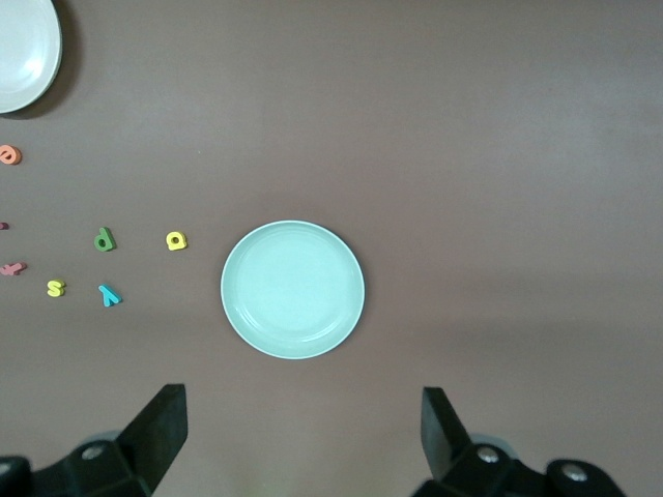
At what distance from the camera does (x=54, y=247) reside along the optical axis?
0.580m

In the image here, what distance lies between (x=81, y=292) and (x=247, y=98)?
37.6cm

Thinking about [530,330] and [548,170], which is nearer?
[548,170]

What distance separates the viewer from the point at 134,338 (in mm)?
601

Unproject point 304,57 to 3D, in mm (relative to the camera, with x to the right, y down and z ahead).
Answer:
(-39, -252, 521)

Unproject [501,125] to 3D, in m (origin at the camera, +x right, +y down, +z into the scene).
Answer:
(0.222, -0.165, 0.527)

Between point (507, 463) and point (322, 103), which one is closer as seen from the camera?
point (507, 463)

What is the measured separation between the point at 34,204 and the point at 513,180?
2.209 feet

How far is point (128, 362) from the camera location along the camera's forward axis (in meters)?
0.609

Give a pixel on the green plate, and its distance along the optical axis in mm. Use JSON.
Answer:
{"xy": [294, 289], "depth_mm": 572}

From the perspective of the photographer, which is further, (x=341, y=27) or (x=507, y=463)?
(x=341, y=27)

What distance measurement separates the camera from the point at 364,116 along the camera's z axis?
20.94 inches

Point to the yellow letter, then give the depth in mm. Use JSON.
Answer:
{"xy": [176, 240], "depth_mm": 572}

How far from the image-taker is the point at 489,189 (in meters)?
0.543

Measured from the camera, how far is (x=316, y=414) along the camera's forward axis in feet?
2.009

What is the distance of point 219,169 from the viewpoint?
1.809 feet

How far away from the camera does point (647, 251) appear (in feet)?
1.802

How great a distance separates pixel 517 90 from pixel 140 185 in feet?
1.726

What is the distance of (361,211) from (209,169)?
0.217 metres
